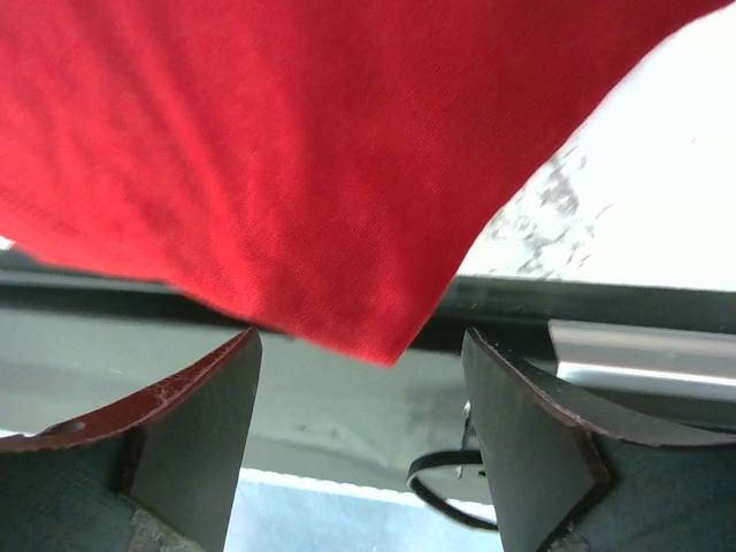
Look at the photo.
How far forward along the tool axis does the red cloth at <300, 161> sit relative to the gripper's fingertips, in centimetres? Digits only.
1.5

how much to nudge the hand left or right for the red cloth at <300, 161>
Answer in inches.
left by 0.6

